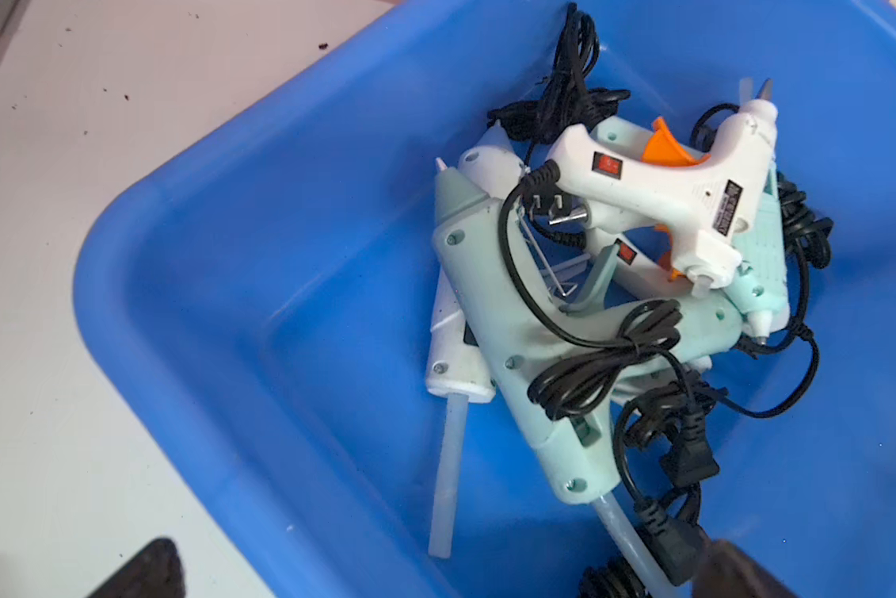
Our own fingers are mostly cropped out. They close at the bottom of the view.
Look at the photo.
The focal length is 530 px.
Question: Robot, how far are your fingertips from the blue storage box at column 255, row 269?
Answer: around 202 mm

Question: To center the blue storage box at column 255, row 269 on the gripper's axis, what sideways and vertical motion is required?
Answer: left: 91 mm, down: 33 mm

